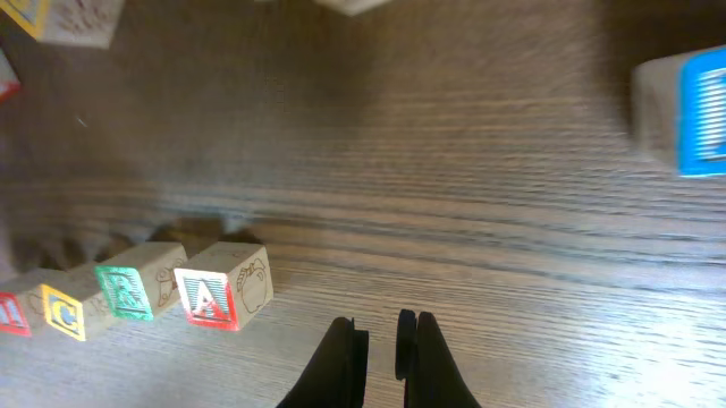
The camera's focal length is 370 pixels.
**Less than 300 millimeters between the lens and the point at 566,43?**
yep

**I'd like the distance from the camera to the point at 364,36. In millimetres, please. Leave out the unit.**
139

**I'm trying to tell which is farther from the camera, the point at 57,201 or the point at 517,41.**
point at 57,201

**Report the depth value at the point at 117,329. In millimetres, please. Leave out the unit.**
246

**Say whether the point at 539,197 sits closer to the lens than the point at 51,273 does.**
yep

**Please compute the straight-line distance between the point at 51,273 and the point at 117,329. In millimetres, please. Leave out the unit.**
57

